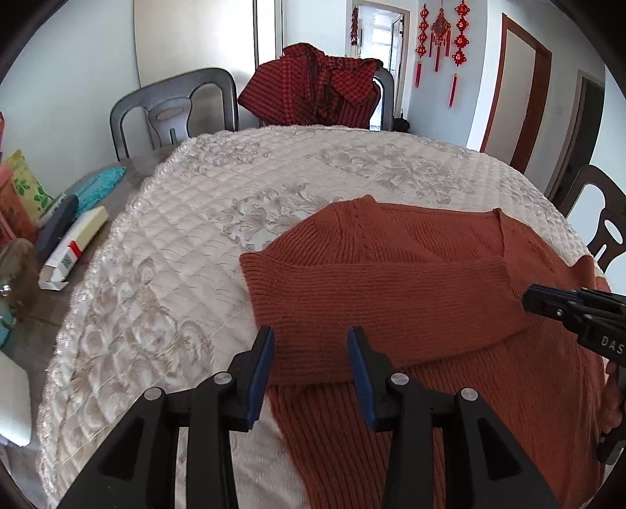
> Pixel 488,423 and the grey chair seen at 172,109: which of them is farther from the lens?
the grey chair seen at 172,109
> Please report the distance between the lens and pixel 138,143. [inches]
21.3 inches
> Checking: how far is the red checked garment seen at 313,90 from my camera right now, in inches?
21.9 inches
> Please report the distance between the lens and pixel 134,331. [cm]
14.4 centimeters
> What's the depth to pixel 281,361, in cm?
12.1 centimeters
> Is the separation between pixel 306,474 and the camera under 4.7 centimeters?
no
